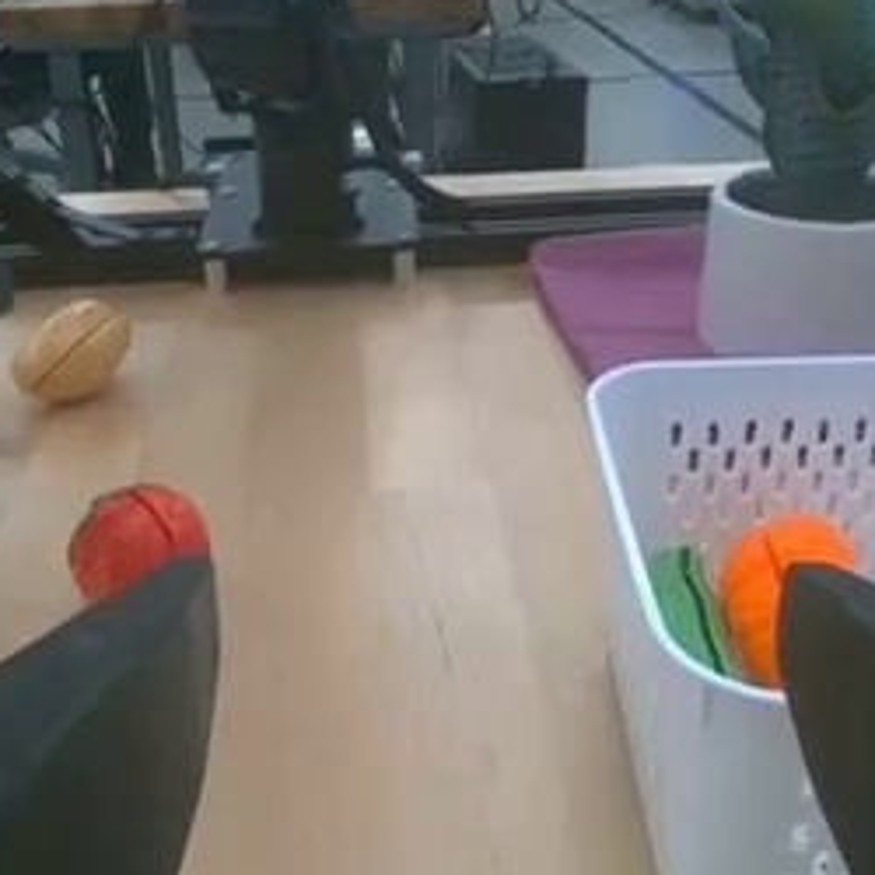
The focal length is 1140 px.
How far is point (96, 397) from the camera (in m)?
0.53
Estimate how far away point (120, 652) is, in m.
0.08
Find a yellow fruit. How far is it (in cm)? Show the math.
Location: (68, 362)
Edge pixels: (36, 394), (118, 312)
Apparent size = sqrt((118 - 36)**2 + (394 - 312)**2) = 116 px
Physical size ~ 5.2 cm
Distance = focal length * physical size / apparent size = 1140 * 5.2 / 116 = 51.1 cm
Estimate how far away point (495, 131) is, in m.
2.41
